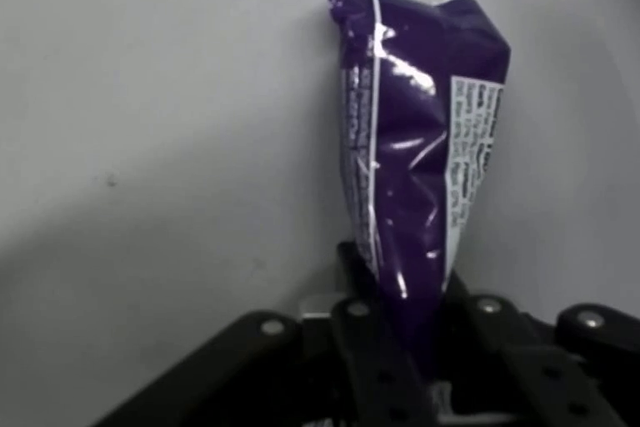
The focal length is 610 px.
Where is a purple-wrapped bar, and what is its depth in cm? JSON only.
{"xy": [410, 123], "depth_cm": 13.3}
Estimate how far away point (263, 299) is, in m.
0.18
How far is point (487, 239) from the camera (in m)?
0.17
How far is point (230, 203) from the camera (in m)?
0.17
